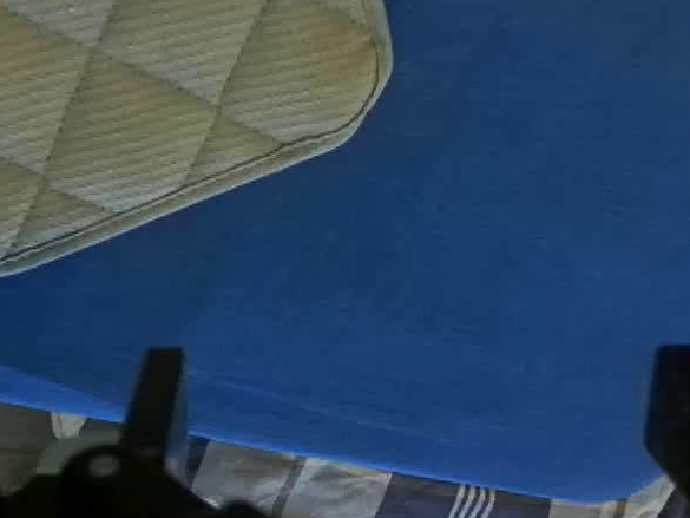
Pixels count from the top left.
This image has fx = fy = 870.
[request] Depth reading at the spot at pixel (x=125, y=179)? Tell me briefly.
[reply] About 351 mm from the camera.
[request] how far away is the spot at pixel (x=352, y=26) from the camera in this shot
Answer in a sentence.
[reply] I'd estimate 358 mm.
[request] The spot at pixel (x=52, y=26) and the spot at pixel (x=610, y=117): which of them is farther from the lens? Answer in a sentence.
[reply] I'd go with the spot at pixel (x=610, y=117).
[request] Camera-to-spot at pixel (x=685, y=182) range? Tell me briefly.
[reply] About 458 mm.
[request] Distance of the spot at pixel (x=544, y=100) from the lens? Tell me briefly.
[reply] Somewhere near 408 mm.
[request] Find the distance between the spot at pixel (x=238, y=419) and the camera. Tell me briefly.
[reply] Looks like 423 mm.
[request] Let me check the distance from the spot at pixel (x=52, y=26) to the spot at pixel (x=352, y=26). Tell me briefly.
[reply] About 120 mm.
